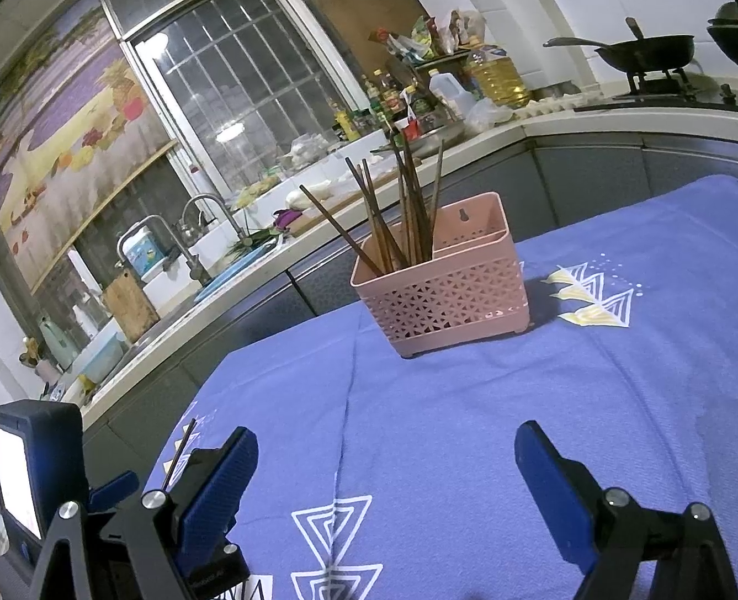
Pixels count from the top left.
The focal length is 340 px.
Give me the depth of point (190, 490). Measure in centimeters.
7 cm.
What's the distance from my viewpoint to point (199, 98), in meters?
1.21 m.
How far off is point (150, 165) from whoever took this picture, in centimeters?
112 cm.
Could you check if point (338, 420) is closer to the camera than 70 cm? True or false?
True.
